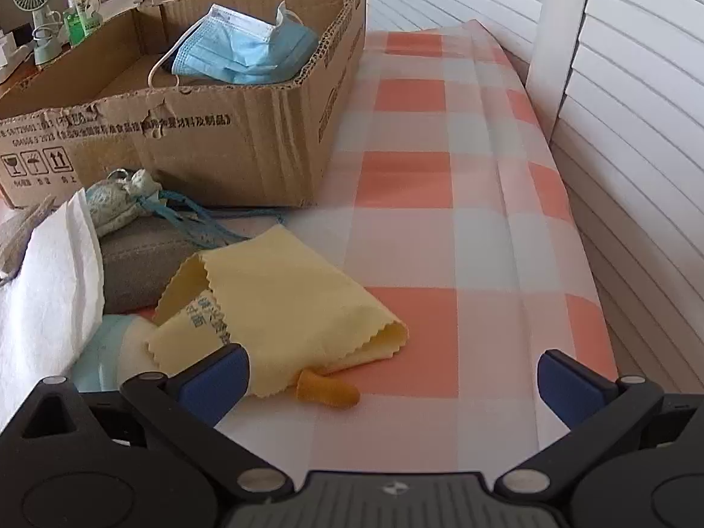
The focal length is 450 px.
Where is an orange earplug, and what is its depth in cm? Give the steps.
Pixel: (329, 391)
Opposite edges: (296, 383), (359, 400)
Apparent span = sqrt((359 - 296)^2 + (400 - 383)^2) = 65 px
True span: about 2.5 cm
Distance from the camera = focal length * true span / apparent span = 450 * 2.5 / 65 = 17.3 cm
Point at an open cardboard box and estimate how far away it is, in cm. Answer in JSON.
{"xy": [170, 147], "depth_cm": 21.6}
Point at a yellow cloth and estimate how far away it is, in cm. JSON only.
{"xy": [284, 310], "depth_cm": 18.0}
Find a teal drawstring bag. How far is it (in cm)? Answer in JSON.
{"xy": [121, 195], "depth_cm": 20.3}
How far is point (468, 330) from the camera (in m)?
0.198
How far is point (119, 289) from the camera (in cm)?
19.8
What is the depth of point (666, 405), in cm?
7.8
